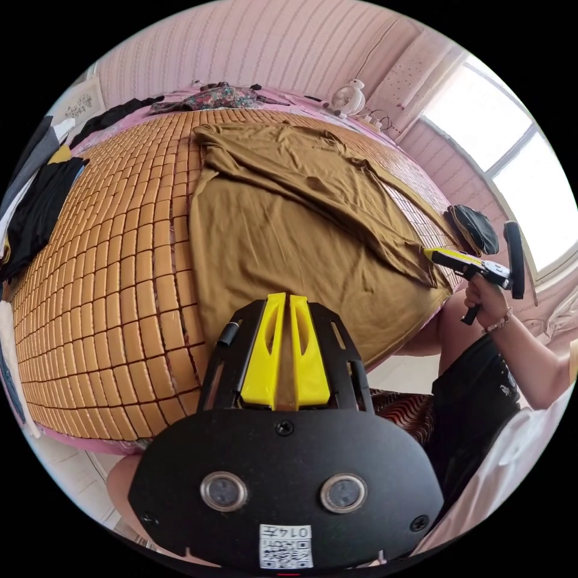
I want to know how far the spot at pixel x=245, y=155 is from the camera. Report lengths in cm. 23.6 cm.
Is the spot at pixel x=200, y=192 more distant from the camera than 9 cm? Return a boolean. True
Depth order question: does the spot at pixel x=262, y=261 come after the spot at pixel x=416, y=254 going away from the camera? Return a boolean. False
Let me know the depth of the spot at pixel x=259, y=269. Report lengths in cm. 17.1 cm.
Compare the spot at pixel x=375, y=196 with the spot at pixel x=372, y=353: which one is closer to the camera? The spot at pixel x=372, y=353.
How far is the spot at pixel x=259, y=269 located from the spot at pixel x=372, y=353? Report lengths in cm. 15.8 cm.
